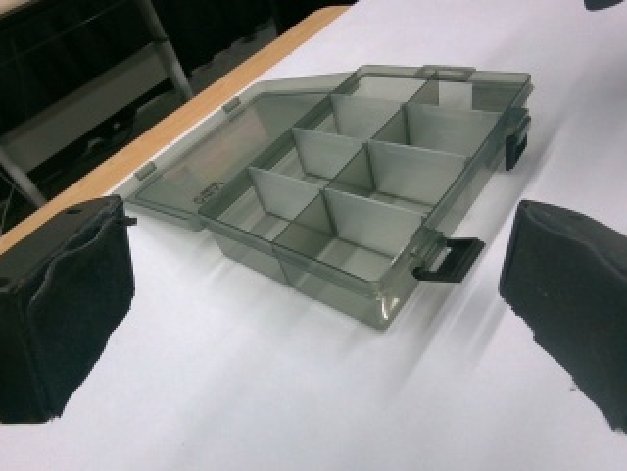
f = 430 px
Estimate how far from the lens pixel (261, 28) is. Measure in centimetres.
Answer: ~258 centimetres
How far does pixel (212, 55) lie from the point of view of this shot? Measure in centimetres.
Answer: ~238 centimetres
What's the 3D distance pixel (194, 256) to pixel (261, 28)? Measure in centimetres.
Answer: ~263 centimetres
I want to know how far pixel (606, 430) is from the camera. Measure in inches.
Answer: ~7 inches
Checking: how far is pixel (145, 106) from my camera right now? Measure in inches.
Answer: ~86 inches
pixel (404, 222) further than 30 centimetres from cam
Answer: no
